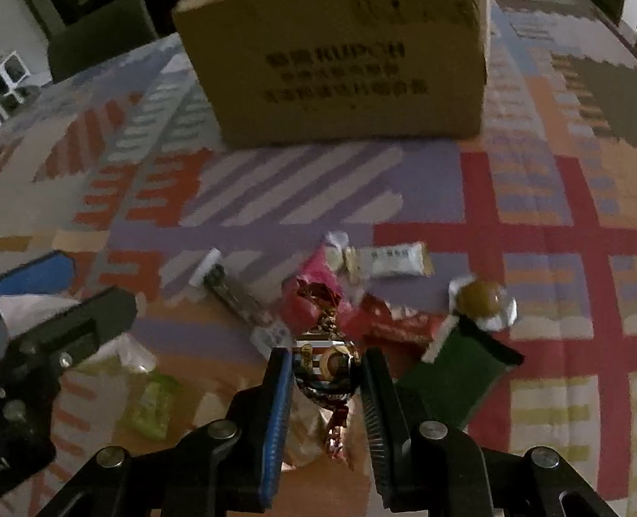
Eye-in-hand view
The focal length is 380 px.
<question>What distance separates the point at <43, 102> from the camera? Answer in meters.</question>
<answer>~0.692 meters.</answer>
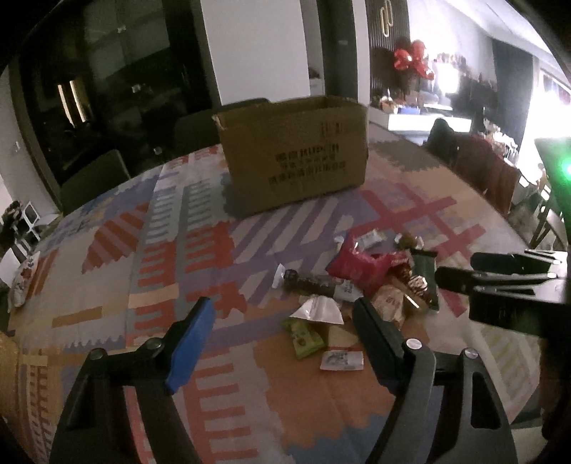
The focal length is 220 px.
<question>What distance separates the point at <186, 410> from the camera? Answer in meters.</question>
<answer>~0.168 meters.</answer>
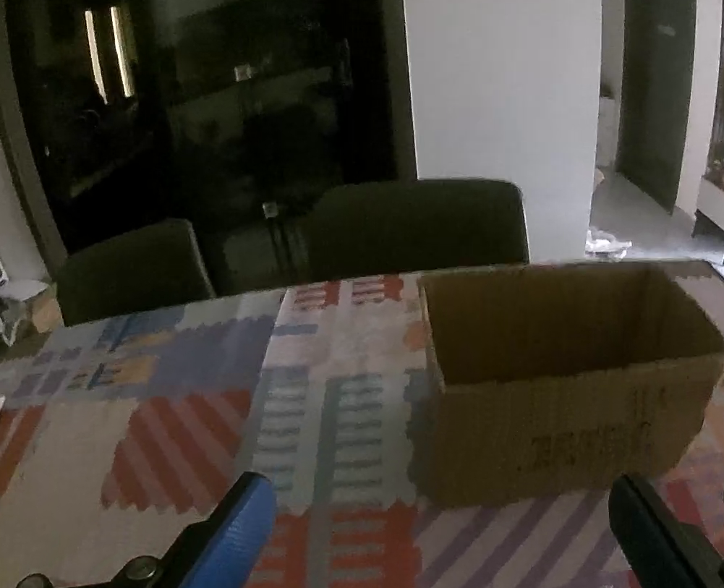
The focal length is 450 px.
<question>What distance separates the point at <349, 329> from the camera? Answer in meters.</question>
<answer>~0.597 meters.</answer>
